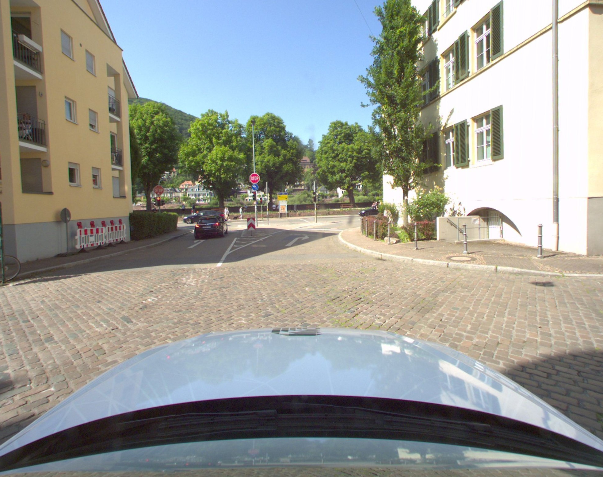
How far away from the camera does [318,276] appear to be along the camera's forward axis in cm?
718

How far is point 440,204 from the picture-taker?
12482 millimetres

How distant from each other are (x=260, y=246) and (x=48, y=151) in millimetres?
9235

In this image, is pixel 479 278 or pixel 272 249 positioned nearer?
pixel 479 278

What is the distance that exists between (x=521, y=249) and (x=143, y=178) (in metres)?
47.3

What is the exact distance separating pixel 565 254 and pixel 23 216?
55.4 ft

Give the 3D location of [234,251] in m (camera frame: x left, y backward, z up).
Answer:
(2.76, -12.22, -0.49)

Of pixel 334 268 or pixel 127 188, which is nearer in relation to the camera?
pixel 334 268

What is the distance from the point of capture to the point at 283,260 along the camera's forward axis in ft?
31.5

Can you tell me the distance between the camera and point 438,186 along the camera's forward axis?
568 inches

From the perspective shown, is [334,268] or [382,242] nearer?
[334,268]

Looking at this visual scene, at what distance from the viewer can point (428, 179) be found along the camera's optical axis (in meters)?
15.2

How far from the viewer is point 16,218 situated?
32.0ft

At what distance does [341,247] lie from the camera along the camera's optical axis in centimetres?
1278

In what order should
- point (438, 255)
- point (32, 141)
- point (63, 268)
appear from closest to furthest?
point (438, 255), point (63, 268), point (32, 141)

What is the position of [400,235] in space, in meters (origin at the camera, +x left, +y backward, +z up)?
(-4.30, -13.16, 0.14)

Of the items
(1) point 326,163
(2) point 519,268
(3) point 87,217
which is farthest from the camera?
(1) point 326,163

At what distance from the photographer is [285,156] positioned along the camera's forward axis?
4376 centimetres

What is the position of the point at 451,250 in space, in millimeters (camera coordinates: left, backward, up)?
(-4636, -9465, -353)

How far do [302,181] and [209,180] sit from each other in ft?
47.7

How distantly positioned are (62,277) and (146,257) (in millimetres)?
3638

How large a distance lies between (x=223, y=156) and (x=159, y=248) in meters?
29.1

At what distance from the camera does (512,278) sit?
21.7ft
